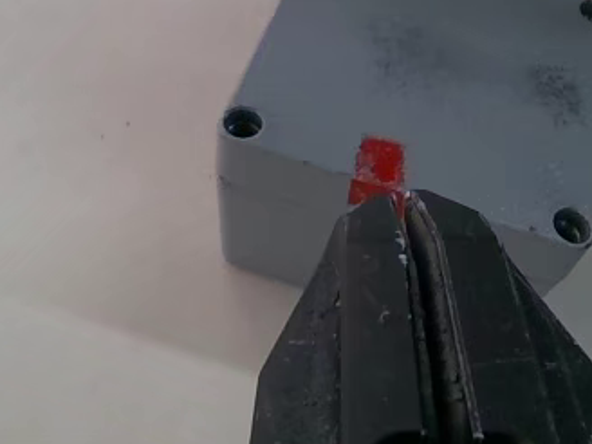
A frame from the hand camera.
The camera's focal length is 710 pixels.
Distance of the lid at pixel (450, 80) from the lens?
Options: 2.7 in | 5.4 in
-> 5.4 in
What's the range from the camera to pixel (17, 37)?
Options: 7.5 in | 11.9 in
-> 7.5 in
How far does pixel (132, 226) lie from the point of view of this shot?
Options: 6.5 in | 13.1 in
-> 6.5 in
